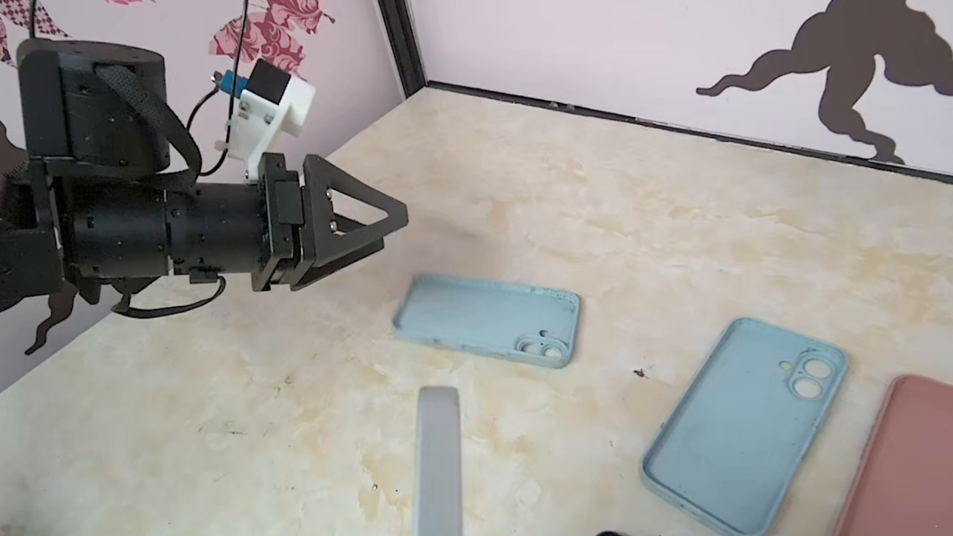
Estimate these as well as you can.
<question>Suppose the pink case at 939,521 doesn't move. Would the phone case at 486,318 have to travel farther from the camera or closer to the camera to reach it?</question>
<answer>closer</answer>
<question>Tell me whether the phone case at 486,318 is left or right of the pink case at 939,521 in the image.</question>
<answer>left</answer>
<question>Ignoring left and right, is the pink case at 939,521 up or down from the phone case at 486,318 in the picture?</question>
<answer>down</answer>
